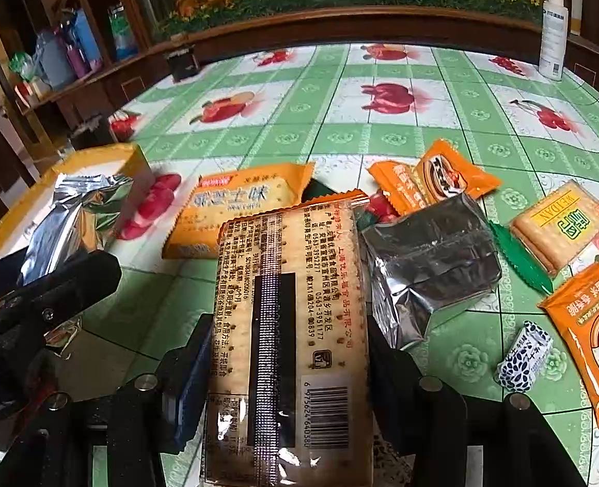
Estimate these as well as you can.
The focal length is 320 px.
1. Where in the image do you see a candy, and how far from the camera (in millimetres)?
<525, 357>, 114 mm
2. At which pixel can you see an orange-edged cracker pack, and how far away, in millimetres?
<285, 336>, 100 mm
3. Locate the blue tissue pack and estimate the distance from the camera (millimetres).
This photo doesn't show any blue tissue pack.
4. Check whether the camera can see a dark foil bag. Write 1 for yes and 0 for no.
1
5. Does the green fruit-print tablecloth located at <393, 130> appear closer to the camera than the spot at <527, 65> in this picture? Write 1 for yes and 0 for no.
1
